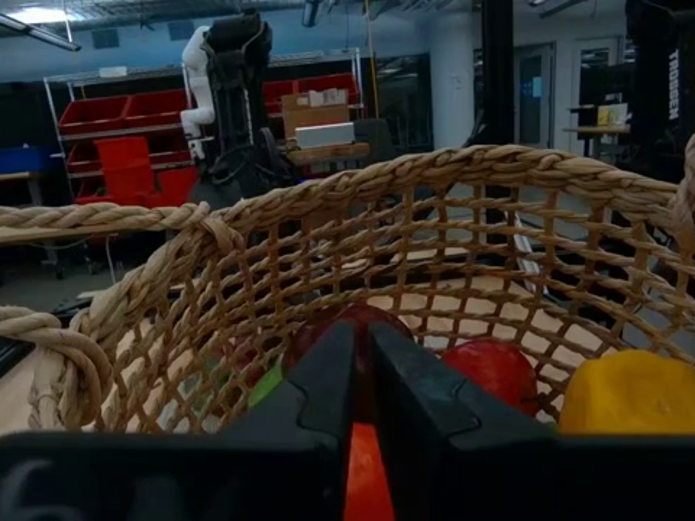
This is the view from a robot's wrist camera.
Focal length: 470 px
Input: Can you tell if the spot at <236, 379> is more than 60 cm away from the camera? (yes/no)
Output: No.
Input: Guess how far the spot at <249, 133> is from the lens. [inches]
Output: 20.5 in.
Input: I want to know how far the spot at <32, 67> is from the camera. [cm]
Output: 432.6 cm.
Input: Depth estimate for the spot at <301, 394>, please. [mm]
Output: 68 mm.
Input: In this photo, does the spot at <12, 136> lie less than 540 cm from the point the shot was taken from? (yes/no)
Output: Yes.
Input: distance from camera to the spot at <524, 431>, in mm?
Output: 62 mm.
